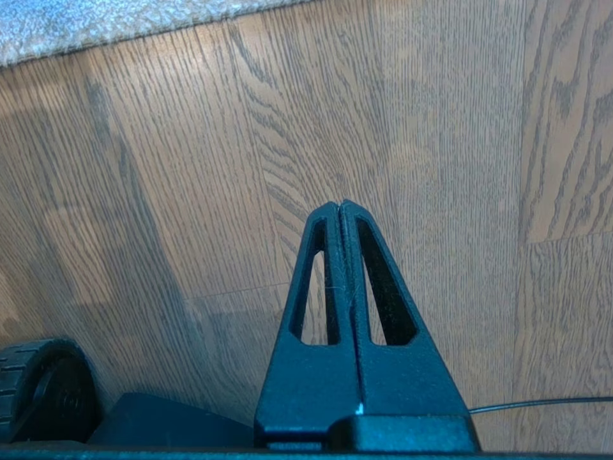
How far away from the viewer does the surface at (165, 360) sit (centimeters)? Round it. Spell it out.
fifty-one centimetres
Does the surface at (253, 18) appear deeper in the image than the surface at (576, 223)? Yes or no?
no
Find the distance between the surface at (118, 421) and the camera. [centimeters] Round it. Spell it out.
forty-six centimetres
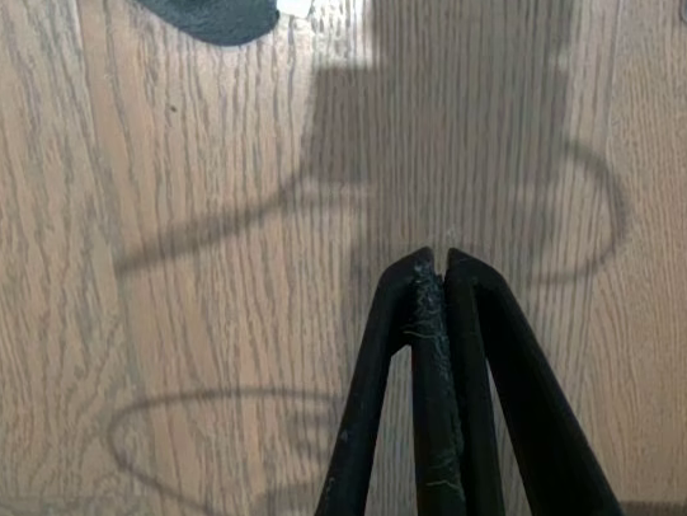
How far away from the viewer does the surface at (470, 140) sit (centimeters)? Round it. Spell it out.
forty-two centimetres
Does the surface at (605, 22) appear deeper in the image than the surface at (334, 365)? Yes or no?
no
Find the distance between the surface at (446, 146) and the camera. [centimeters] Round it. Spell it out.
forty-two centimetres
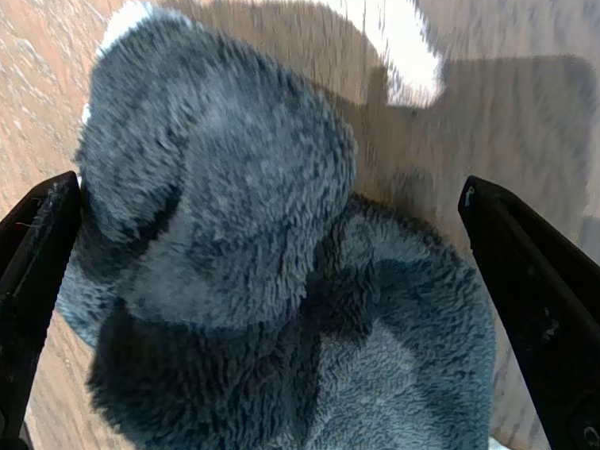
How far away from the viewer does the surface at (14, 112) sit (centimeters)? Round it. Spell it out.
seventeen centimetres
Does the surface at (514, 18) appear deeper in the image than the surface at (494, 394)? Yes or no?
no
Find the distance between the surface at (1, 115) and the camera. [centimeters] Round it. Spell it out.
seventeen centimetres
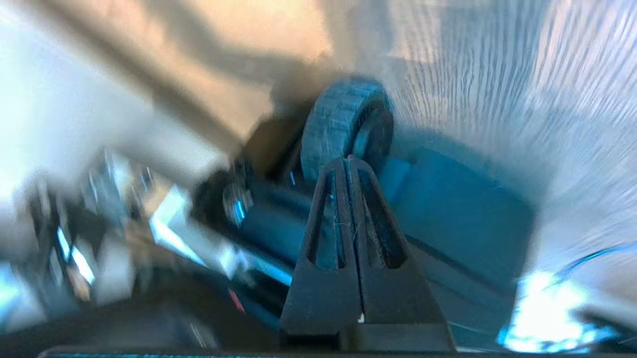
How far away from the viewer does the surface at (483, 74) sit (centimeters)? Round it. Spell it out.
twenty-nine centimetres
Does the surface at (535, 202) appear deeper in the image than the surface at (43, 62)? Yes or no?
no
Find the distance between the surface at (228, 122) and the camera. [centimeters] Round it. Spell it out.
eighty-eight centimetres
